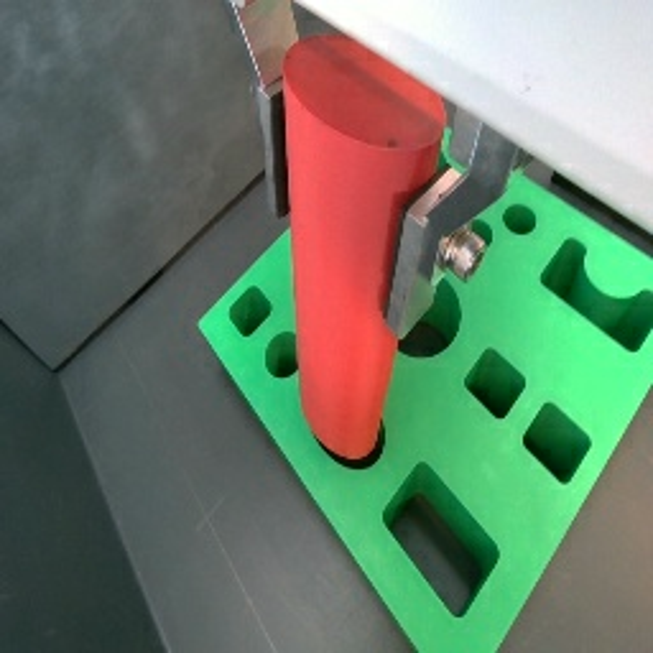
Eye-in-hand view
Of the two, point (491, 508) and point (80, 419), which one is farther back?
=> Point (80, 419).
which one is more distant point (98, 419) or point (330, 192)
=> Point (98, 419).
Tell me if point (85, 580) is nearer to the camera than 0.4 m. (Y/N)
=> Y.
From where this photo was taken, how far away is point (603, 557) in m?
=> 0.233 m.
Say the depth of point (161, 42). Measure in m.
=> 0.362 m.
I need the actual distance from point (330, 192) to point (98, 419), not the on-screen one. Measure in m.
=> 0.293 m.
